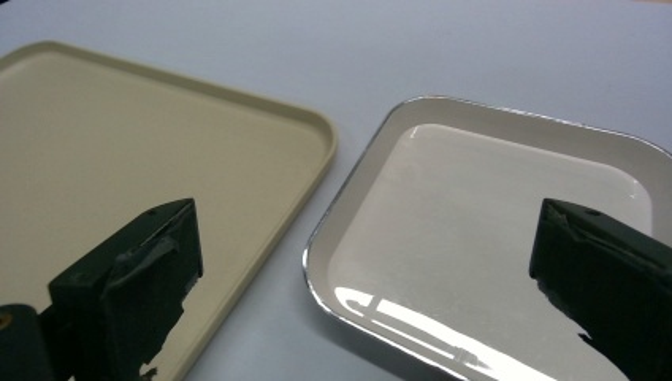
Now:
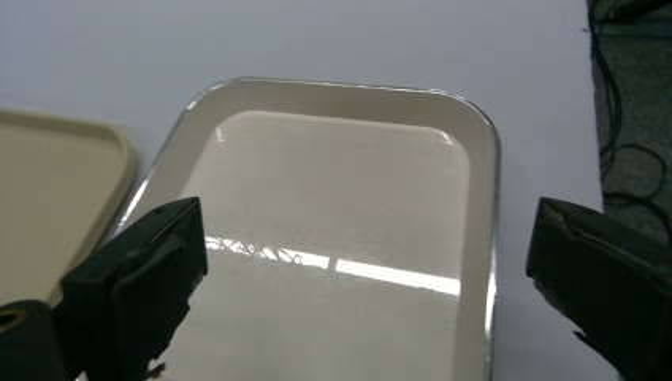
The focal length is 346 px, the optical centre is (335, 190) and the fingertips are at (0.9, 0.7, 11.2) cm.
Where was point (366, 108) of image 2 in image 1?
[546, 138]
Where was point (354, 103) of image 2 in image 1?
[534, 132]
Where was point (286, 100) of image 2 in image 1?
[468, 120]
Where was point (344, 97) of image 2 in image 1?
[527, 125]
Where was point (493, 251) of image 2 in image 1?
out of view
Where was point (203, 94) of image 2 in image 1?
[403, 105]
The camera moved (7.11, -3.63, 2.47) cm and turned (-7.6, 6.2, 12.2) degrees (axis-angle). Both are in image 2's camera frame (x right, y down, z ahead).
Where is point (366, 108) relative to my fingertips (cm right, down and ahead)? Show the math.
Same point in image 1: (546, 138)
Lens distortion: small
Without the rotation = (546, 138) rotated by (7.6, -6.2, -12.2) degrees = (485, 55)
Shift in x = 485 - 366 = 119 px
Pixels from centre = 485 - 335 = 150 px
Depth = (focal length * move right - pixels from centre * move ahead) / shift = (346 * 7.11 - 150 * 2.47) / 119 = (2460.06 - 370.5) / 119 = 2089.56 / 119 = 17.6 cm
Right of the camera = (x - centre x) * depth / focal length = (366 - 335) * 17.6 / 346 = 1.6 cm
Down from the camera = (y - centre y) * depth / focal length = (108 - 190) * 17.6 / 346 = -4.2 cm
Offset = (right, down, depth) - fingertips = (1.6, -4.2, 17.6) - (0.9, 0.7, 11.2) = (0.7, -4.9, 6.4) cm
If I closed now, would that point be between the fingertips? no
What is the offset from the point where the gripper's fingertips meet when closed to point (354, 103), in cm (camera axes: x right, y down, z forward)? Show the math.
Same point in image 1: (534, 132)
Lens distortion: small
Without the rotation = (534, 132) rotated by (7.6, -6.2, -12.2) degrees = (473, 51)
Shift in x = 473 - 354 = 119 px
Pixels from centre = 473 - 335 = 138 px
Depth = (focal length * move right - pixels from centre * move ahead) / shift = (346 * 7.11 - 138 * 2.47) / 119 = (2460.06 - 340.86) / 119 = 2119.2 / 119 = 17.8 cm
Right of the camera = (x - centre x) * depth / focal length = (354 - 335) * 17.8 / 346 = 1.0 cm
Down from the camera = (y - centre y) * depth / focal length = (103 - 190) * 17.8 / 346 = -4.5 cm
Offset = (right, down, depth) - fingertips = (1.0, -4.5, 17.8) - (0.9, 0.7, 11.2) = (0.1, -5.2, 6.6) cm
If I closed now, would that point be between the fingertips? no
